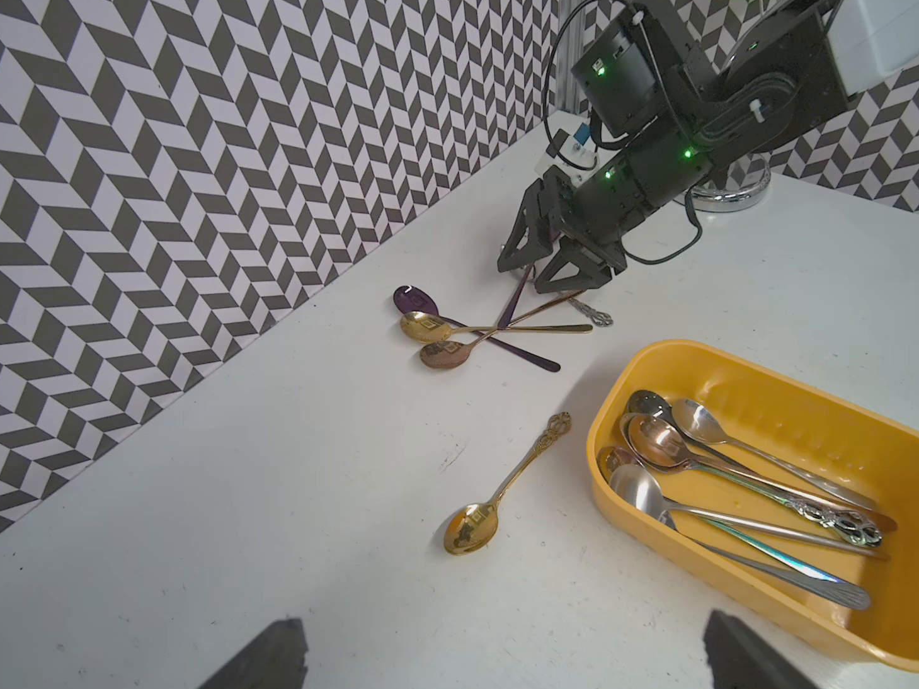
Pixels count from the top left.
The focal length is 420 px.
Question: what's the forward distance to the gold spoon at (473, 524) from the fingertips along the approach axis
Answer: 19.3 cm ahead.

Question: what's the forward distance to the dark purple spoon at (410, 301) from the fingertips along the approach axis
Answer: 41.8 cm ahead.

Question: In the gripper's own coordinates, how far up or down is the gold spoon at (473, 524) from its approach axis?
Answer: The gripper's vertical error to the gold spoon at (473, 524), expressed in its own frame, is 16.2 cm down.

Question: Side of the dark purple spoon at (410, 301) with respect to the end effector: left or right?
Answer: Going by the photo, left.

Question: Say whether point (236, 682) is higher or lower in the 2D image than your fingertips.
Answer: In the 2D image, point (236, 682) appears lower than the fingertips.

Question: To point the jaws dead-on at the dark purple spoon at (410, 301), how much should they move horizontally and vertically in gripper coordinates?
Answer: It's 7.2 cm to the left and 5.7 cm down in the gripper's frame.

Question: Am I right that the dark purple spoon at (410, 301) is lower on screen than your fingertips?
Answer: No.

